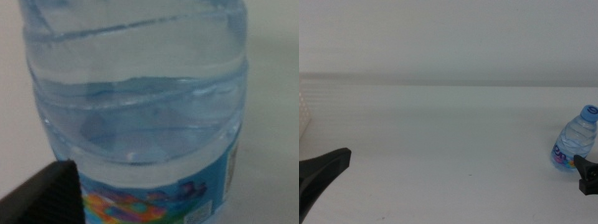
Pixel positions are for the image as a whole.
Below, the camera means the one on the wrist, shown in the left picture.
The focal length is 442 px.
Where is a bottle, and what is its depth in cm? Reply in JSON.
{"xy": [139, 69], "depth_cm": 24.0}
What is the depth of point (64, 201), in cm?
11.2
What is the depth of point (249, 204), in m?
0.189
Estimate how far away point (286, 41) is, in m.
0.266
